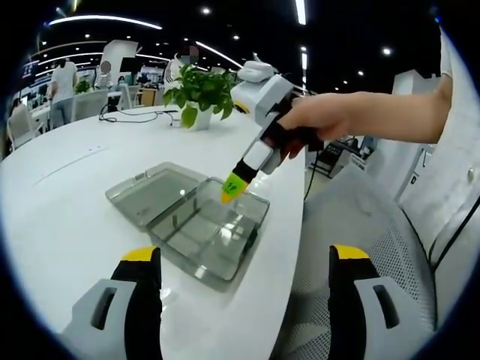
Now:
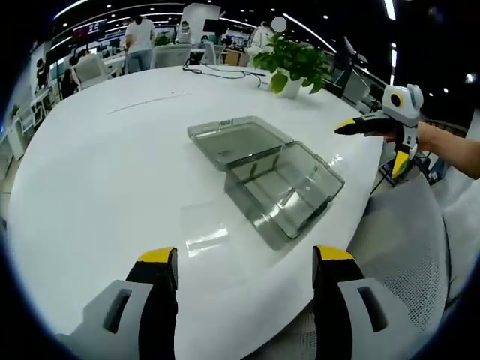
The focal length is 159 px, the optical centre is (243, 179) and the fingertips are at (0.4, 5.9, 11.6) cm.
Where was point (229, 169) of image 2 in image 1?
[149, 230]
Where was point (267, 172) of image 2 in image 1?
[190, 217]
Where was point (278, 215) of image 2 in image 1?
[213, 258]
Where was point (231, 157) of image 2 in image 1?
[150, 214]
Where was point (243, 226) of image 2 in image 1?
[183, 279]
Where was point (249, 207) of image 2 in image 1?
[181, 261]
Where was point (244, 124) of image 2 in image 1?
[159, 172]
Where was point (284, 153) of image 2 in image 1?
[202, 193]
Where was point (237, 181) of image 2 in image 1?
[160, 239]
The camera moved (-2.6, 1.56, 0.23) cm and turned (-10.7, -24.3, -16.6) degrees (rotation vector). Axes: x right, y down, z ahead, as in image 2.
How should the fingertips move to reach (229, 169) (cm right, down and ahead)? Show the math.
In image 1: (149, 230)
Lens distortion: too large to triangulate
Estimated depth ≈ 18.7 cm
Right of the camera = (x − centre x) × depth / focal length = (229 − 243) × 18.7 / 159 = -1.6 cm
Down from the camera = (y − centre y) × depth / focal length = (169 − 179) × 18.7 / 159 = -1.2 cm
Offset = (right, down, depth) − fingertips = (-1.6, -1.2, 18.7) − (0.4, 5.9, 11.6) = (-2.0, -7.1, 7.1) cm
Between the fingers? no
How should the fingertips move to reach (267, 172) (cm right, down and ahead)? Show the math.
In image 1: (190, 217)
Lens distortion: too large to triangulate
Estimated depth ≈ 26.5 cm
Right of the camera = (x − centre x) × depth / focal length = (267 − 243) × 26.5 / 159 = 4.0 cm
Down from the camera = (y − centre y) × depth / focal length = (172 − 179) × 26.5 / 159 = -1.2 cm
Offset = (right, down, depth) − fingertips = (4.0, -1.2, 26.5) − (0.4, 5.9, 11.6) = (3.6, -7.1, 14.9) cm
Between the fingers? no
